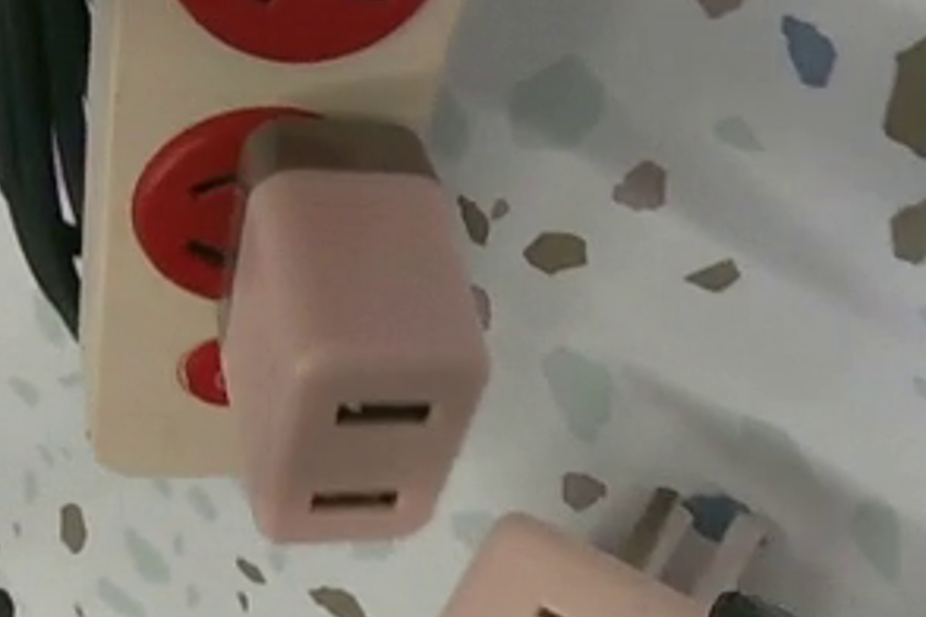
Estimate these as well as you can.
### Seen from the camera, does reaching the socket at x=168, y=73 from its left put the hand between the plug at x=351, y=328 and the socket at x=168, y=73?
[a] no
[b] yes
a

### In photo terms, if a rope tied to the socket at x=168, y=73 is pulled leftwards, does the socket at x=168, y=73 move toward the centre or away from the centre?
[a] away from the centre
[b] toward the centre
a

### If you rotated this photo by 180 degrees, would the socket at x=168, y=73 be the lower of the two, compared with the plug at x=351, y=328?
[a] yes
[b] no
a

